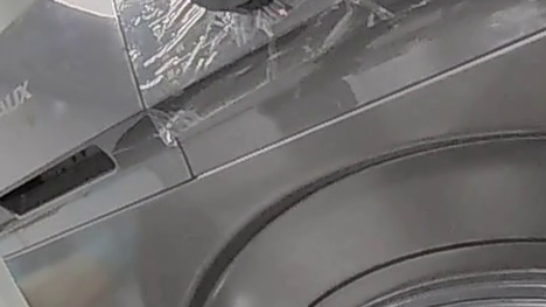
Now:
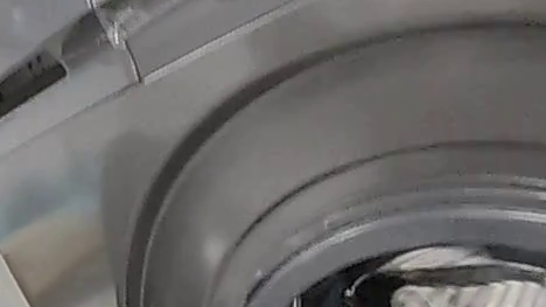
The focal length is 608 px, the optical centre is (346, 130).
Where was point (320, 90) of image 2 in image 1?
[372, 190]
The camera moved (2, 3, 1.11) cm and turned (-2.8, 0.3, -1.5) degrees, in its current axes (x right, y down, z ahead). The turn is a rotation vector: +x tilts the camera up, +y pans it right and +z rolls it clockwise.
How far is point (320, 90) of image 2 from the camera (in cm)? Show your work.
Same point in image 1: (372, 190)
Lens distortion: small
Corrected for the turn = (372, 190) rotated by (2.8, -0.3, 1.5) degrees = (368, 161)
Parallax in y = 161 - 90 = 71 px
Pixels from centre = 161 - 130 = 31 px
Depth = (focal length · move down - pixels from centre · move ahead) / parallax = (608 · 3 - 31 · 1.11) / 71 = (1824 - 34.41) / 71 = 1789.59 / 71 = 25.2 cm
